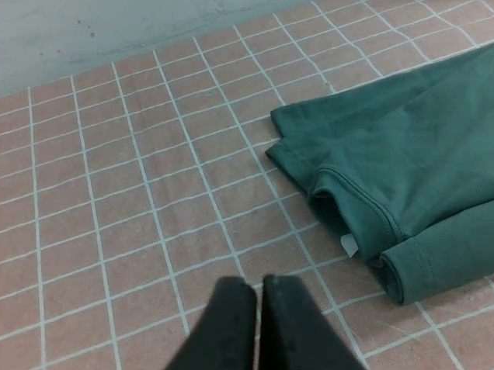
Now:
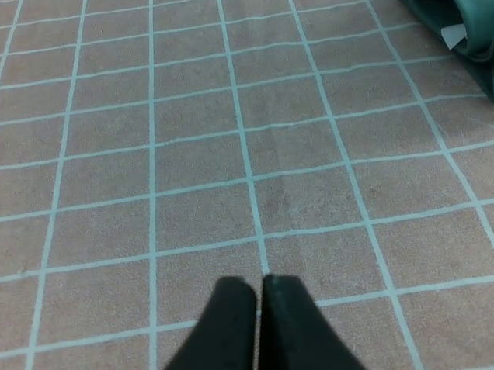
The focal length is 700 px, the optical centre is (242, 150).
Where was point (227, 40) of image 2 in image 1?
[169, 260]
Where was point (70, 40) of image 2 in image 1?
[32, 280]
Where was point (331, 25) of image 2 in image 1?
[253, 232]
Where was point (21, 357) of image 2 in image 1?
out of view
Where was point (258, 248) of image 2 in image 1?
out of view
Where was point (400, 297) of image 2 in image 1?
out of view
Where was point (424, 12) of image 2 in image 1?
[326, 218]
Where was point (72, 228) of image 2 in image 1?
out of view
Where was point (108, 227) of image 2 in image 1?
out of view
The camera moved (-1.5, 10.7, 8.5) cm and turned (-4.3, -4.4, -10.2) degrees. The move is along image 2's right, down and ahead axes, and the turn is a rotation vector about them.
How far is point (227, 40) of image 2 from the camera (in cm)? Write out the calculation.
In image 1: (169, 260)
Lens distortion: small
Corrected for the turn = (169, 260) rotated by (4.3, 4.4, 10.2) degrees = (210, 197)
Shift in y = 197 - 40 = 157 px
Pixels from centre = 197 - 150 = 47 px
Depth = (focal length * move down - pixels from centre * move ahead) / shift = (700 * 10.7 - 47 * 8.5) / 157 = (7490 - 399.5) / 157 = 7090.5 / 157 = 45.2 cm
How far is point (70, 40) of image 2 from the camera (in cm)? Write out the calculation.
In image 1: (32, 280)
Lens distortion: small
Corrected for the turn = (32, 280) rotated by (4.3, 4.4, 10.2) degrees = (76, 191)
Shift in y = 191 - 40 = 151 px
Pixels from centre = 191 - 150 = 41 px
Depth = (focal length * move down - pixels from centre * move ahead) / shift = (700 * 10.7 - 41 * 8.5) / 151 = (7490 - 348.5) / 151 = 7141.5 / 151 = 47.3 cm
